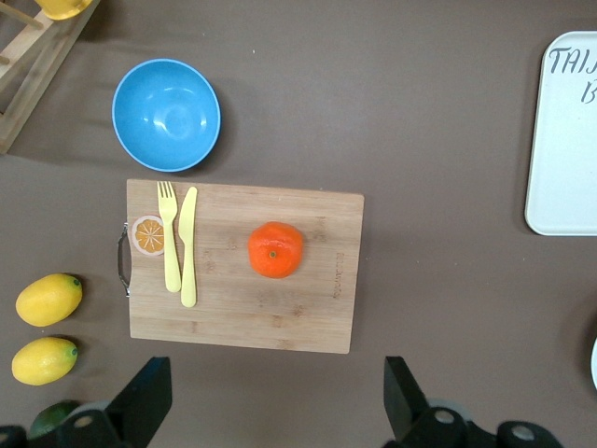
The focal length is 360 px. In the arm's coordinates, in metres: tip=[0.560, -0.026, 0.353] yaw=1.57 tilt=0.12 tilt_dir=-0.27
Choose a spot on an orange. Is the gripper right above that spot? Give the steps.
Orange: at (274, 243)
Where the gripper would land: (302, 221)
Gap right in the picture ~ -0.032 m
Gap up in the picture ~ -0.015 m
Picture right, in the arm's axes = (cos(yaw), sin(yaw)) = (cos(1.57), sin(1.57)) = (0.001, 1.000)
Picture up, in the arm's axes = (-sin(yaw), cos(yaw)) = (-1.000, 0.001)
Move = gap right * picture right + gap up * picture up = -0.032 * (0.001, 1.000) + (-0.015) * (-1.000, 0.001) = (0.015, -0.032) m
Goal = tip + move = (0.560, -0.026) + (0.015, -0.032) = (0.575, -0.058) m
Length of the move = sqrt(0.015**2 + (-0.032)**2) = 0.035 m
Lined up (within 0.02 m)? 0.035 >= 0.02, so no
